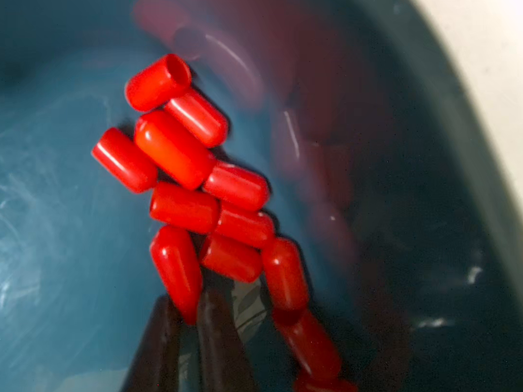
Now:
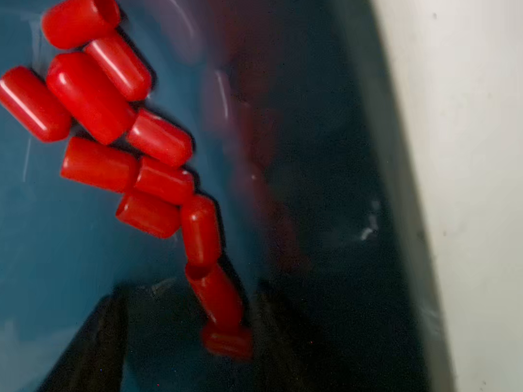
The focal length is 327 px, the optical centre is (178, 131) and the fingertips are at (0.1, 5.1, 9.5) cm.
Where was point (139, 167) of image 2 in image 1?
[219, 212]
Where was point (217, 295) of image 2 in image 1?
[310, 343]
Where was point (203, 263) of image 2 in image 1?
[292, 308]
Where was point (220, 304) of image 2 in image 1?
[314, 353]
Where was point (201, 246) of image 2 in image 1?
[288, 291]
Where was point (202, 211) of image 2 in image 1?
[284, 255]
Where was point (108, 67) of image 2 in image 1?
[187, 120]
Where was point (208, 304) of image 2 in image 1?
[301, 353]
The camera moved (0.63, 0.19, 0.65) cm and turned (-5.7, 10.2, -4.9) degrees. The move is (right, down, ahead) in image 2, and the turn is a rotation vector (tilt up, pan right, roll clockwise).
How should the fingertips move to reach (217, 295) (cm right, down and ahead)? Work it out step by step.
Same point in image 1: (310, 343)
Lens distortion: small
Corrected for the turn = (310, 343) rotated by (5.7, -10.2, 4.9) degrees = (226, 298)
Shift in x = 226 - 217 = 9 px, too small to triangulate
Estimated depth ~ 10.6 cm
Right of the camera ~ 1.3 cm
Down from the camera ~ 5.0 cm
Offset = (right, down, depth) - fingertips = (1.3, 5.0, 10.6) - (0.1, 5.1, 9.5) = (1.2, -0.1, 1.1) cm
Between the fingers? maybe
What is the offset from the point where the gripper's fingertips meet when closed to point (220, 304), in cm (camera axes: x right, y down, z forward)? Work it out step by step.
Same point in image 1: (314, 353)
Lens distortion: small, but non-square pixels can throw off triangulation
Estimated depth ~ 10.7 cm
Right of the camera ~ 1.4 cm
Down from the camera ~ 5.3 cm
Offset = (right, down, depth) - fingertips = (1.4, 5.3, 10.7) - (0.1, 5.1, 9.5) = (1.3, 0.2, 1.2) cm
Between the fingers? maybe
